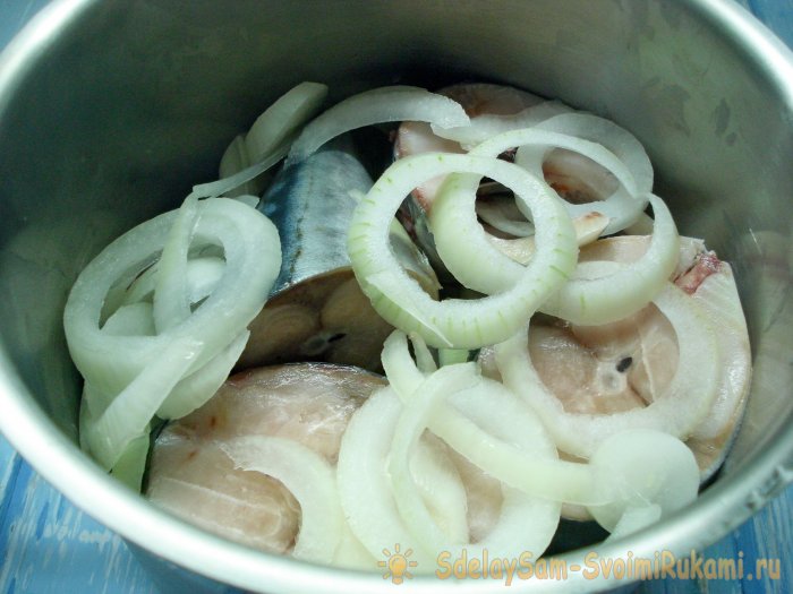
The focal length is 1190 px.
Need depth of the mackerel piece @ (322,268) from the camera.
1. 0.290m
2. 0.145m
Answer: 1
